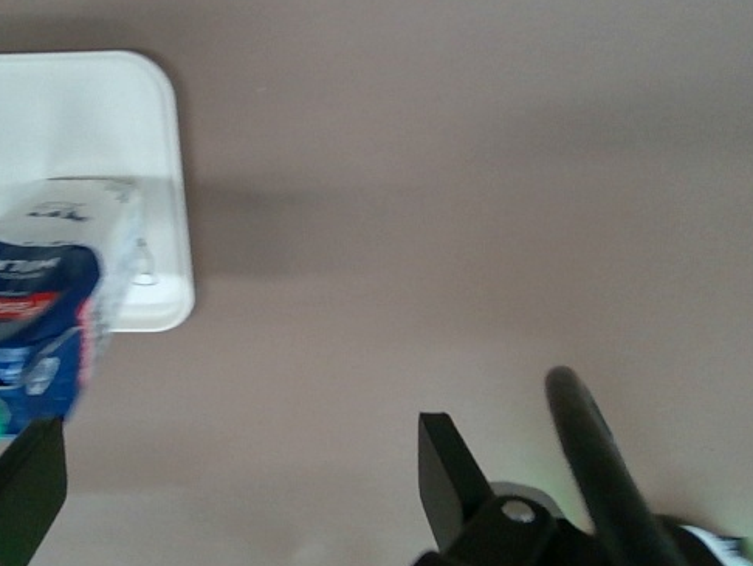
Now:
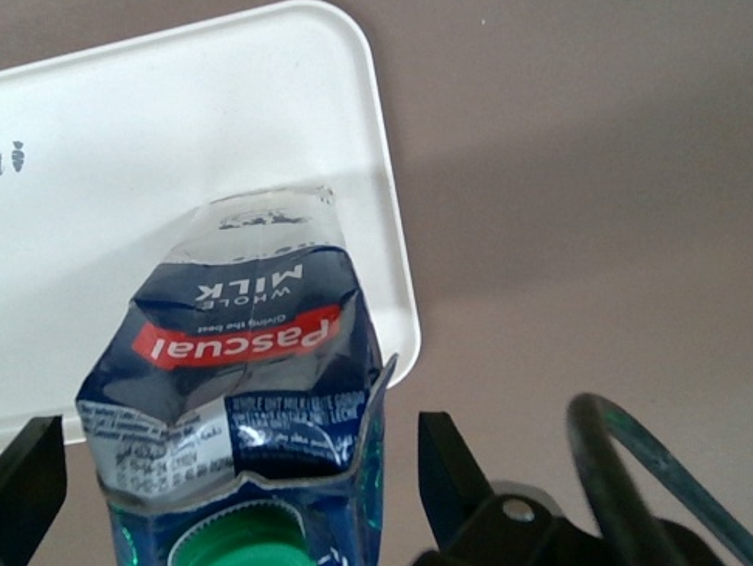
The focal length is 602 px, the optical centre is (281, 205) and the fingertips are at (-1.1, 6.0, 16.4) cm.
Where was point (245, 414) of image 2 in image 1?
out of view
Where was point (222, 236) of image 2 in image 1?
[26, 221]
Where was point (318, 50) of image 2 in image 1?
[137, 87]
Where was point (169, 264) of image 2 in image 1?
out of view
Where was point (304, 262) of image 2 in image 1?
[62, 256]
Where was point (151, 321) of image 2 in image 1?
out of view
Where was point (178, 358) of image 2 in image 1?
out of view
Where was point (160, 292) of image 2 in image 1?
out of view
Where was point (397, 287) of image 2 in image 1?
[180, 261]
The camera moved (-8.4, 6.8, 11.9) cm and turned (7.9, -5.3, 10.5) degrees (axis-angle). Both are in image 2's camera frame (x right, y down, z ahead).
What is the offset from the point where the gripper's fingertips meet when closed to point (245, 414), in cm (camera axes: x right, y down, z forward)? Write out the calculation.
Same point in image 1: out of view, so can't triangulate
Depth by eye ≈ 12.3 cm
Right of the camera = (x - centre x) × depth / focal length = (245 - 281) × 12.3 / 602 = -0.7 cm
Down from the camera = (y - centre y) × depth / focal length = (414 - 205) × 12.3 / 602 = 4.3 cm
Offset = (right, down, depth) - fingertips = (-0.7, 4.3, 12.3) - (-1.1, 6.0, 16.4) = (0.4, -1.7, -4.1) cm
Between the fingers? no
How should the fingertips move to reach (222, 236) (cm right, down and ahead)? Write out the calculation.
Same point in image 1: (26, 221)
Lens distortion: small
With the camera's turn undone = (26, 221) rotated by (-7.9, 5.3, -10.5) degrees = (100, 343)
Parallax in x = 100 - 222 = -122 px
Pixels from centre = 100 - 281 = -181 px
Depth = (focal length × move right - pixels from centre × move ahead) / parallax = (602 × (-8.4) - (-181) × 11.9) / (-122) = (-5056.8 - (-2153.9)) / (-122) = -2902.9 / (-122) = 23.8 cm
Right of the camera = (x - centre x) × depth / focal length = (222 - 281) × 23.8 / 602 = -2.3 cm
Down from the camera = (y - centre y) × depth / focal length = (236 - 205) × 23.8 / 602 = 1.2 cm
Offset = (right, down, depth) - fingertips = (-2.3, 1.2, 23.8) - (-1.1, 6.0, 16.4) = (-1.2, -4.8, 7.4) cm
Between the fingers? no
